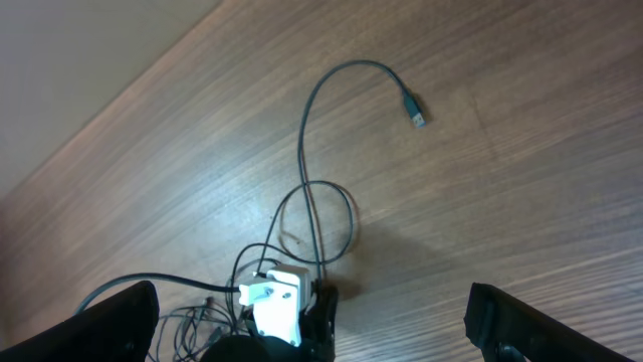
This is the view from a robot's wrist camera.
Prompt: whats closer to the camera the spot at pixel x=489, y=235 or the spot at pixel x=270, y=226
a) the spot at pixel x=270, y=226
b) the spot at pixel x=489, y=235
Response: b) the spot at pixel x=489, y=235

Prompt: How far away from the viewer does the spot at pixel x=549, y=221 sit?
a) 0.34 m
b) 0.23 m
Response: a) 0.34 m

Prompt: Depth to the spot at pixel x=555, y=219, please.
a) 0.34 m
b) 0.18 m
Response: a) 0.34 m

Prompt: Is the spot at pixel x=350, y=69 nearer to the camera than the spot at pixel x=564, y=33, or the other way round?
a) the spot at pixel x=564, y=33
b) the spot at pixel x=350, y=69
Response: a) the spot at pixel x=564, y=33

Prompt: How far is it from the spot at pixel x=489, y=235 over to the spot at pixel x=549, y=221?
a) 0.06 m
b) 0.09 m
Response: a) 0.06 m

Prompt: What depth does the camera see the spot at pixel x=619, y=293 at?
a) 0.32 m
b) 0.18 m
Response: a) 0.32 m

